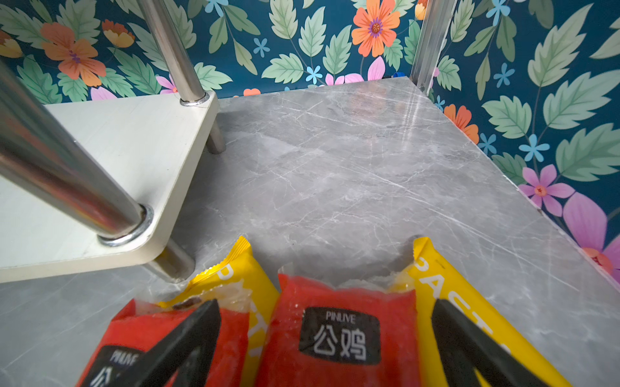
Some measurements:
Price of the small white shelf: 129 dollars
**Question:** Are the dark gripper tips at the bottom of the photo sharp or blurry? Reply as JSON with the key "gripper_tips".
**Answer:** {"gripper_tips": "blurry"}

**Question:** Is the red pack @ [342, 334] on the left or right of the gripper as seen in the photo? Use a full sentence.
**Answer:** To grasp the red pack @ [342, 334], the jaws have to slide right.

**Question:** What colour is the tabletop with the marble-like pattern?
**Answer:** Grey

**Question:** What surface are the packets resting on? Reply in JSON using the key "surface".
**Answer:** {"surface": "marble-patterned tabletop"}

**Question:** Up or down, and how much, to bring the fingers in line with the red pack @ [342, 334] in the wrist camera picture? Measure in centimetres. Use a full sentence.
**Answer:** The up/down offset of the red pack @ [342, 334] from the tool axis, in the tool frame, is 2.6 centimeters down.

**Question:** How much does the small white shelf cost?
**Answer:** 129 dollars

